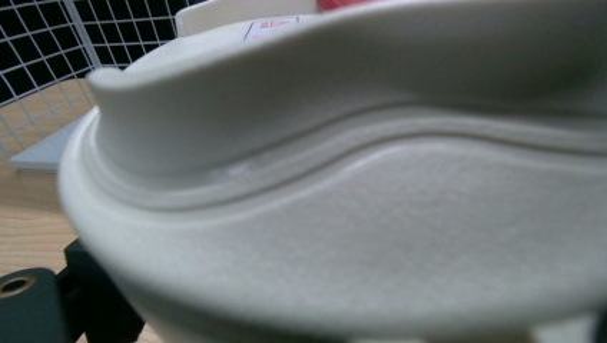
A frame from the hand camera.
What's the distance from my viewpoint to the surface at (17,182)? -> Estimated at 12.2 in.
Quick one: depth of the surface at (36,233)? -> Depth: 9.6 in.
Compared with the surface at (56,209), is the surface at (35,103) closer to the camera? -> no
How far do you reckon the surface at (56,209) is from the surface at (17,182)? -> 3.5 in or so.
